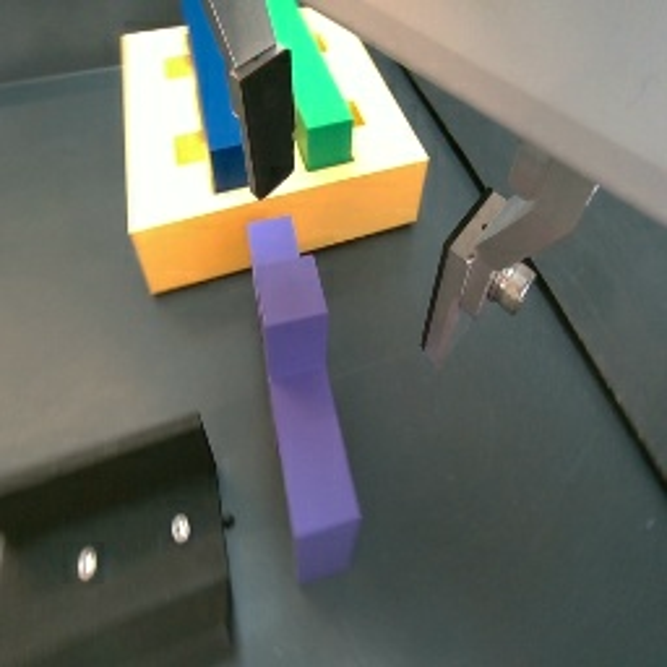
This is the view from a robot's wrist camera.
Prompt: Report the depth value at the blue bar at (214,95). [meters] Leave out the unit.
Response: 0.310

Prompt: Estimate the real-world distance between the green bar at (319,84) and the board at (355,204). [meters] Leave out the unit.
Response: 0.076

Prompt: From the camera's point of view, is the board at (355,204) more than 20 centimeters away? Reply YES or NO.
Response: YES

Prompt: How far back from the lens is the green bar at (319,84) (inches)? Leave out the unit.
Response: 12.7

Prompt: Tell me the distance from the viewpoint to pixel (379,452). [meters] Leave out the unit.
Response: 0.268

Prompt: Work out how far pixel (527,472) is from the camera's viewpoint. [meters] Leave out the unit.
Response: 0.264

